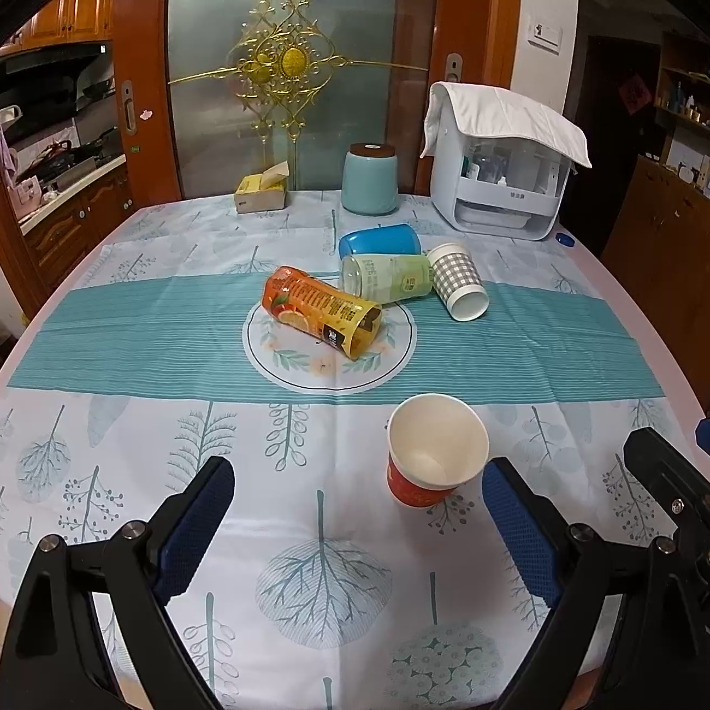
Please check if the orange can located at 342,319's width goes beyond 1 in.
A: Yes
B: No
A: Yes
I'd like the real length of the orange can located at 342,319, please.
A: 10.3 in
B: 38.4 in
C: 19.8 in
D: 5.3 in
D: 5.3 in
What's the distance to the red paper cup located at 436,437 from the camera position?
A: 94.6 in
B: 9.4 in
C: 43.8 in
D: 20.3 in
B: 9.4 in
